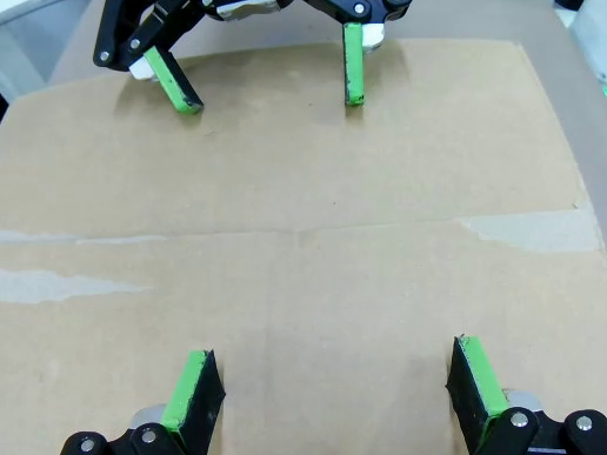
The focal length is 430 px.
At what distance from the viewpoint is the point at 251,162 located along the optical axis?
19.7 centimetres

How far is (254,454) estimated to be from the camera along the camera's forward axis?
0.138 meters

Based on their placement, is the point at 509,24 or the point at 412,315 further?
the point at 509,24

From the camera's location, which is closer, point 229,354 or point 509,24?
point 229,354

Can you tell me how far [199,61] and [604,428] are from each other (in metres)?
0.259

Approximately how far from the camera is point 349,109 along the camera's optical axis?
20.8 centimetres

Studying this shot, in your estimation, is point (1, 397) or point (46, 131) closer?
point (1, 397)

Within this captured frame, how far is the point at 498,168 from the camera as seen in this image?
18.3 cm

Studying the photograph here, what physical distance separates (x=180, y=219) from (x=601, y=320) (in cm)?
18.9

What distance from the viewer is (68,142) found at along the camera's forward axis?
0.219 m

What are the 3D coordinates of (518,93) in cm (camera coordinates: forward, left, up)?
(20.4, -11.6, 7.3)

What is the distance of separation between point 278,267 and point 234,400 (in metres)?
0.055

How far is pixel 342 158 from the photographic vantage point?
0.194m

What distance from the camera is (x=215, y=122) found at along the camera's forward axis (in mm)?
212

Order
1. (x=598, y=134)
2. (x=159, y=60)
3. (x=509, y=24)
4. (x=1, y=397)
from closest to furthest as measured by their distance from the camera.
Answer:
(x=1, y=397), (x=159, y=60), (x=598, y=134), (x=509, y=24)

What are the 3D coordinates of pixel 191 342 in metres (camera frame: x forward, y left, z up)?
(0.159, 0.044, -0.045)

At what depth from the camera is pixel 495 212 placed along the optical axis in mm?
173

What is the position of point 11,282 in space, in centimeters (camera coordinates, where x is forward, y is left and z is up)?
(17.9, 14.7, -2.8)

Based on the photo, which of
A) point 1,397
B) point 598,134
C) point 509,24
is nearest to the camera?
point 1,397

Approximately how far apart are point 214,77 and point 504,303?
190 mm

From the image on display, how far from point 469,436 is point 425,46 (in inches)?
8.11

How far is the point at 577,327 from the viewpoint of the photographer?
146 millimetres

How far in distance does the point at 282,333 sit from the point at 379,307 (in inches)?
1.50
